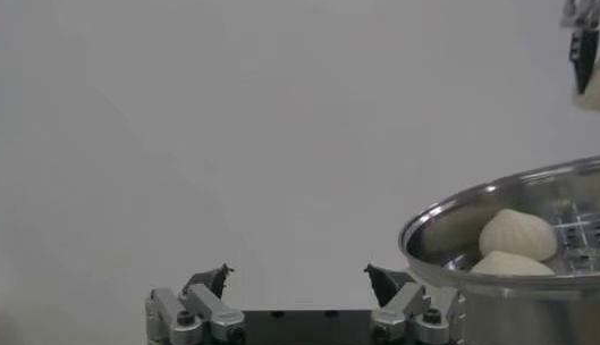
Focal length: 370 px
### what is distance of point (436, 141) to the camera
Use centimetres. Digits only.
70.2

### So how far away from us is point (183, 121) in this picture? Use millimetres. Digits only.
634

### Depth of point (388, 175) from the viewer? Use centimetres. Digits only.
69.5

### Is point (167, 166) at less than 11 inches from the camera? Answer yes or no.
No.

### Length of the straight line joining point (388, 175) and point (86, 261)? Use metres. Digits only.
0.560

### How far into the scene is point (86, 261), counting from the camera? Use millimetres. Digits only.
625

